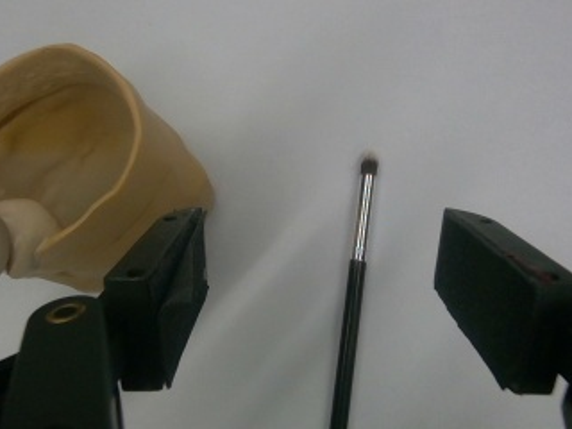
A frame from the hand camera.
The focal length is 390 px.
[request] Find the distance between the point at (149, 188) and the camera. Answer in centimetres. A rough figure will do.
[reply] Approx. 13 cm
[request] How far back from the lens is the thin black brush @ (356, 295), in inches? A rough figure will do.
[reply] Approx. 7 in
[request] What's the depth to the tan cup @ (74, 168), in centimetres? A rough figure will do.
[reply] Approx. 19 cm
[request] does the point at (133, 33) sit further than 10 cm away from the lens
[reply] Yes
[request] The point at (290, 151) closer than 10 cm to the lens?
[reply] No
